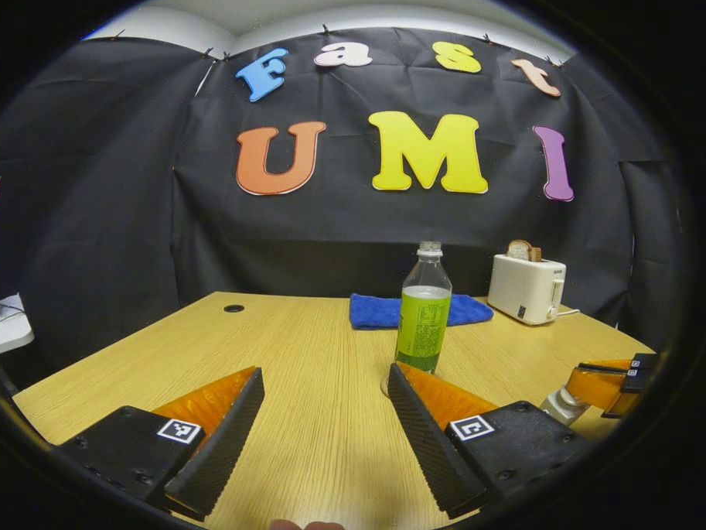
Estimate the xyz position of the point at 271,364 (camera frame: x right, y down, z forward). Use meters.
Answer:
(-0.118, 0.168, 0.325)

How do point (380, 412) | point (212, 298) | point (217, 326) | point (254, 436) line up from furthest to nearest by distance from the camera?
point (212, 298) > point (217, 326) > point (380, 412) > point (254, 436)

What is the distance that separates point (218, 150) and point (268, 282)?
53.1cm

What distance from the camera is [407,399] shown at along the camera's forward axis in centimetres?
11.2

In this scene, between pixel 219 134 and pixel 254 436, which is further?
pixel 219 134

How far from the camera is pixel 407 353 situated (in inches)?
10.68

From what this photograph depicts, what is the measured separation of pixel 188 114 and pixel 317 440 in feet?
3.71

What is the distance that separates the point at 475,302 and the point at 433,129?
0.57 meters

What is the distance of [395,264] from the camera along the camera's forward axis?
2.183 ft

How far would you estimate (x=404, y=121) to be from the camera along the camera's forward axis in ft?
2.03

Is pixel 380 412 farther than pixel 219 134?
No

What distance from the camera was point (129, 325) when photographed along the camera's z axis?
1.633 feet

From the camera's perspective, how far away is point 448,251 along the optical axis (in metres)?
0.65

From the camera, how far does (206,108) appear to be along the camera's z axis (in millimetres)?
632

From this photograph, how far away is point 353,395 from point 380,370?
0.243 ft

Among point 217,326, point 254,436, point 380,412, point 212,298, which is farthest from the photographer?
point 212,298

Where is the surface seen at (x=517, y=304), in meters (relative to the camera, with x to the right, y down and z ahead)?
(0.393, 0.101, 0.484)

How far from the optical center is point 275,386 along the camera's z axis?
27.0cm

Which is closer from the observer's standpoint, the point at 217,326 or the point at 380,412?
the point at 380,412

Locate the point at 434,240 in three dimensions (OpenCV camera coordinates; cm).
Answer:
(22.5, -7.6, 64.8)

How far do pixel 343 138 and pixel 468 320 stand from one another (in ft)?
2.09

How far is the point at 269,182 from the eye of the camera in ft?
2.15

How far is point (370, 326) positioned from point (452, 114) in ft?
2.49
